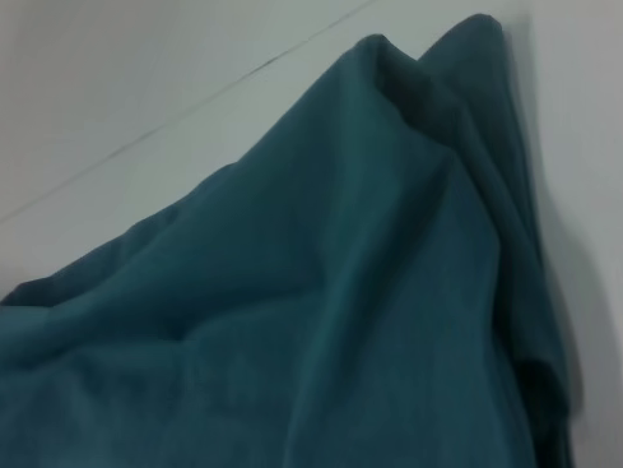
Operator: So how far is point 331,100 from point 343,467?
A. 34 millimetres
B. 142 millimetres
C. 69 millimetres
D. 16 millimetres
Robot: B.
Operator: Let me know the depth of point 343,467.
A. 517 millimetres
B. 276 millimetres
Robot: B.
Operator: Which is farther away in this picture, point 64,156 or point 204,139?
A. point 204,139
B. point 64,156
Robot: B.
